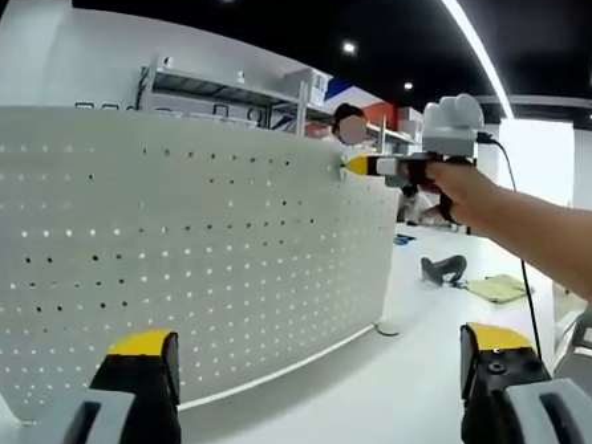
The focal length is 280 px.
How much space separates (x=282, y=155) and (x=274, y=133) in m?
0.03

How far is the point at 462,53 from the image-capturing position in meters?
2.82

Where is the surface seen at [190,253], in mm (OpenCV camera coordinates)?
(-116, 36, 293)

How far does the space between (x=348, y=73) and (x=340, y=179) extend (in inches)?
160.57

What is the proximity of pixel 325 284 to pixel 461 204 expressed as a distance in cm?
24.9

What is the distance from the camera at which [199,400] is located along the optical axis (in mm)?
324

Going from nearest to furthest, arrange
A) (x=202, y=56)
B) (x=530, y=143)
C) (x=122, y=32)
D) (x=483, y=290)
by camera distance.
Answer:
(x=483, y=290) < (x=122, y=32) < (x=202, y=56) < (x=530, y=143)

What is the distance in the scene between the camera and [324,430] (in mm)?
296

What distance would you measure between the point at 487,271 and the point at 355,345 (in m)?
0.79

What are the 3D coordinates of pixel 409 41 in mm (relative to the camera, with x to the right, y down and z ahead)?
(1446, -2322, 2863)

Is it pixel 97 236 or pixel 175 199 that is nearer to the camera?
pixel 97 236

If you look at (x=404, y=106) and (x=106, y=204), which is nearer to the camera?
(x=106, y=204)

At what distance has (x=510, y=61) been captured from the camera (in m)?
2.53

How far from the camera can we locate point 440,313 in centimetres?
63.0

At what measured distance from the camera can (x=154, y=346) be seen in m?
0.09

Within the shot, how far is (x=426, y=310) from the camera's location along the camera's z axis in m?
0.65

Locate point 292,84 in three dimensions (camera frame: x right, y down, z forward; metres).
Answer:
(-0.055, -1.547, 2.893)

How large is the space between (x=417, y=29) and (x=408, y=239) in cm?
271.1

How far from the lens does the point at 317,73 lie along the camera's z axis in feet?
9.11

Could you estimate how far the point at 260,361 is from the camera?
38.5 centimetres

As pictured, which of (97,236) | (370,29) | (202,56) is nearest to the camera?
(97,236)

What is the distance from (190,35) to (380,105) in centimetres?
340.0

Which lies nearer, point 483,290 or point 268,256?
point 268,256
